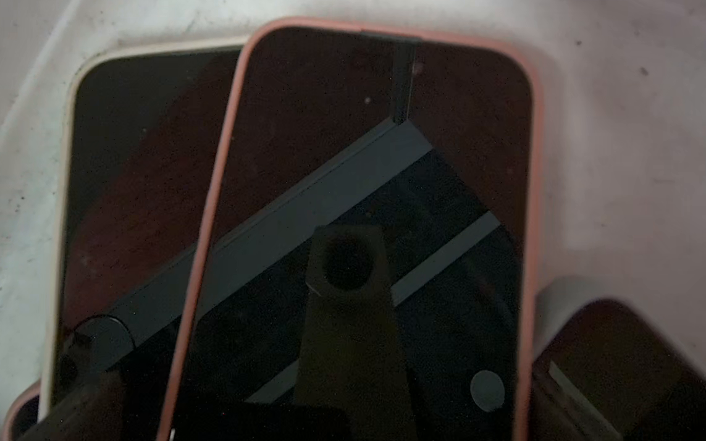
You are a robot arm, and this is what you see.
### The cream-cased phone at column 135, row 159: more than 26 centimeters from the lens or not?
no

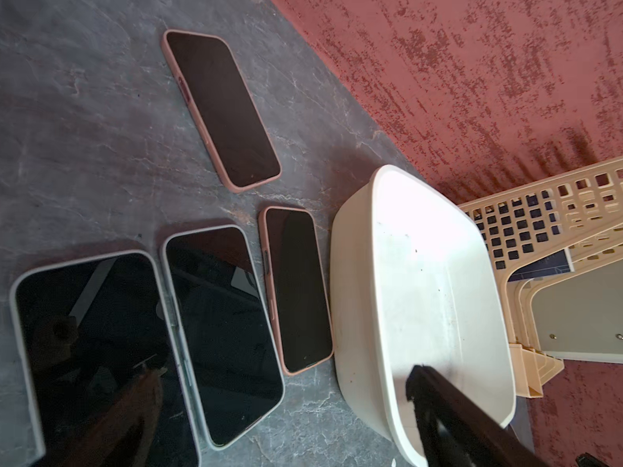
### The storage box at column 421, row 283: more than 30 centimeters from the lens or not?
yes

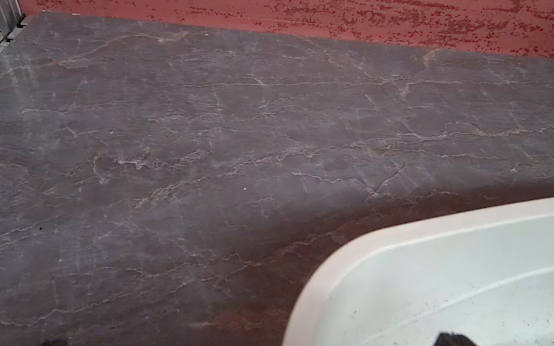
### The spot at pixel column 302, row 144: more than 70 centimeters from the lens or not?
no

